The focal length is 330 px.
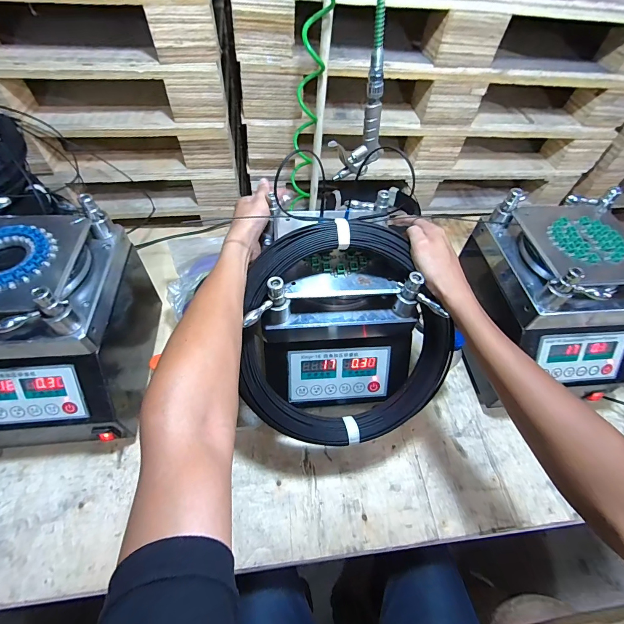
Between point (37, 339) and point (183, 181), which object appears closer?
point (37, 339)

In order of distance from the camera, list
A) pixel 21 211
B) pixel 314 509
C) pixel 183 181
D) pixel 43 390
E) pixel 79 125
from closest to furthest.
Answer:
pixel 43 390 → pixel 314 509 → pixel 21 211 → pixel 79 125 → pixel 183 181

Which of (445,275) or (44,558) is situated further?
(44,558)

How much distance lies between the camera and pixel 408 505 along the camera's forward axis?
53.1cm

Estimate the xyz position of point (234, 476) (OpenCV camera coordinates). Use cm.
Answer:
(-12.7, 27.0, 54.3)

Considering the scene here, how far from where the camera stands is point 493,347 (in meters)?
0.359

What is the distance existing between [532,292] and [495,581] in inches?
42.69

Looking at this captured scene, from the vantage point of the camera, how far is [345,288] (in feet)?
1.444

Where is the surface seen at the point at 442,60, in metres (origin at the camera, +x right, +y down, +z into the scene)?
(0.289, -0.556, 0.732)

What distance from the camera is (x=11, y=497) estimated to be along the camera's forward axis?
20.12 inches

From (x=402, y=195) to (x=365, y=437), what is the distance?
757mm

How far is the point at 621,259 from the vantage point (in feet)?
1.601

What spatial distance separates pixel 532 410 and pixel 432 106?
0.770 m

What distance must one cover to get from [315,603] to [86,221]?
4.049 ft

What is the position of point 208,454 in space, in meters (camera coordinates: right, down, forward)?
(-0.074, 0.102, 0.237)

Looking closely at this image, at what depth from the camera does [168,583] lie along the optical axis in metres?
0.170

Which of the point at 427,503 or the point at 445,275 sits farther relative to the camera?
the point at 427,503

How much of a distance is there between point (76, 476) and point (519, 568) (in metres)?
1.255

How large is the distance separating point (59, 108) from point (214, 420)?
3.139 feet

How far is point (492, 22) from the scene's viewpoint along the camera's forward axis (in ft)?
2.263

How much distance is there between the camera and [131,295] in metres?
0.650

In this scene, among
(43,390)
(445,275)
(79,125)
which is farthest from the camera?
(79,125)

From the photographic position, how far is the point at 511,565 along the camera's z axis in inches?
40.48
